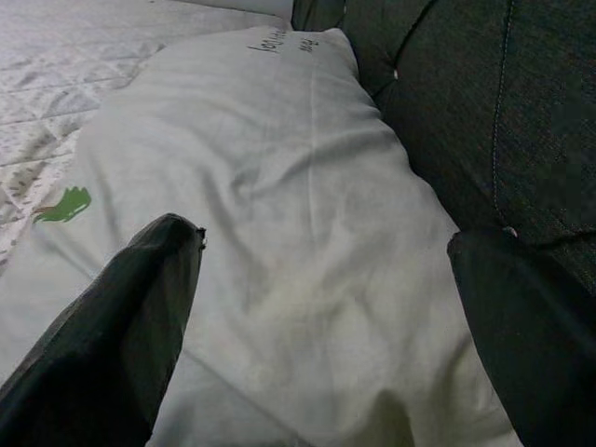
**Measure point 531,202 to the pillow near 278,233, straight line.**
0.142 meters

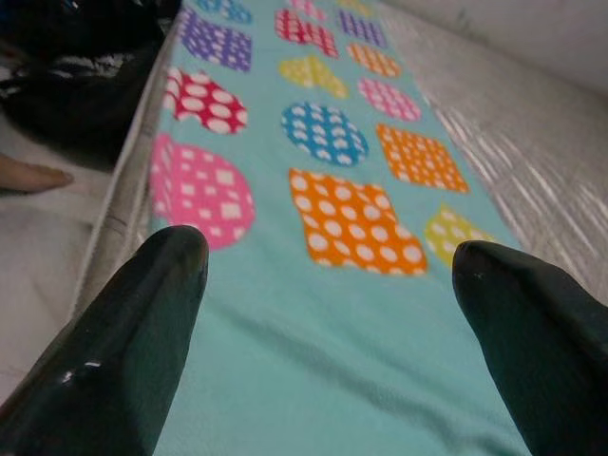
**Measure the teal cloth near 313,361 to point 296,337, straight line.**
0.023 meters

